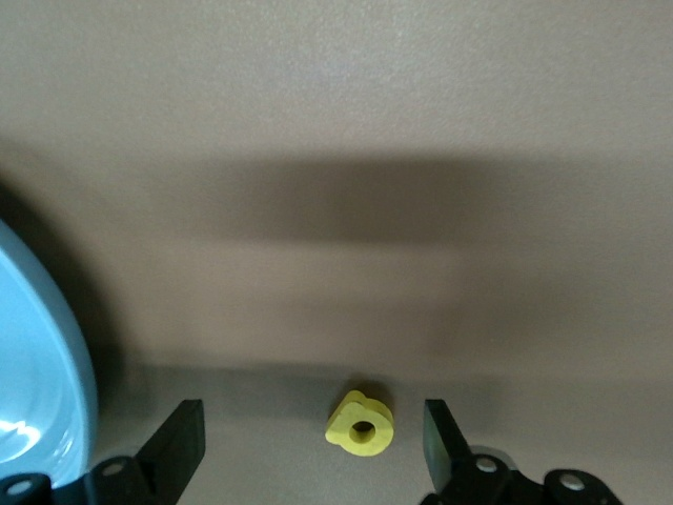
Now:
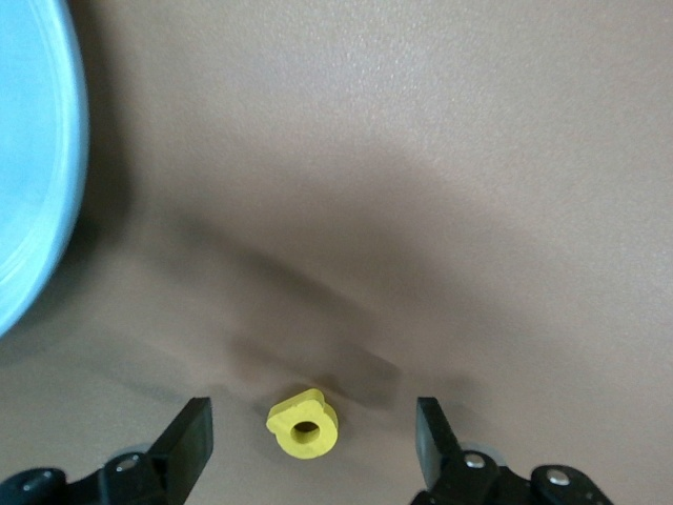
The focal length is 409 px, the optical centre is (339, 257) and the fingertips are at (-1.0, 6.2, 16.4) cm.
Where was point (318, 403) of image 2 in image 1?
[358, 404]
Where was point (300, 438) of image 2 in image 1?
[362, 438]
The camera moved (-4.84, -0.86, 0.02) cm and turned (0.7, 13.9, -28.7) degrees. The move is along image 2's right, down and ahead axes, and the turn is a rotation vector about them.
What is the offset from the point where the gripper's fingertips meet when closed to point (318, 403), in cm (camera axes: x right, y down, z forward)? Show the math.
In image 1: (358, 404)
Lens distortion: small
Without the rotation = (358, 404) rotated by (-0.7, -13.9, 28.7) degrees = (183, 381)
Parallax in x = 183 - 318 = -135 px
Pixels from centre = 183 - 339 = -156 px
Depth = (focal length * move right - pixels from centre * move ahead) / parallax = (409 * (-4.84) - (-156) * 0.02) / (-135) = (-1979.56 - (-3.12)) / (-135) = -1976.44 / (-135) = 14.6 cm
Right of the camera = (x - centre x) * depth / focal length = (318 - 339) * 14.6 / 409 = -0.7 cm
Down from the camera = (y - centre y) * depth / focal length = (403 - 257) * 14.6 / 409 = 5.2 cm
From the fingertips = (right, down, depth) - fingertips = (-0.7, 5.2, 14.6) - (-1.0, 6.2, 16.4) = (0.3, -1.0, -1.8) cm
If I closed now, would that point be between the fingertips? maybe
